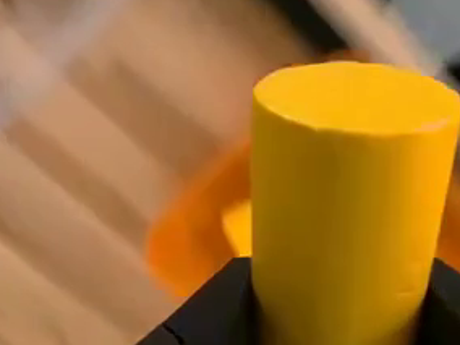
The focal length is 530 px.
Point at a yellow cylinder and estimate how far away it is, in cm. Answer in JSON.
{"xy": [353, 120], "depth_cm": 6.7}
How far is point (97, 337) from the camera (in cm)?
30.1
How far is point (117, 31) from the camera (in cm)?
27.0
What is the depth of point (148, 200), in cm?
29.0
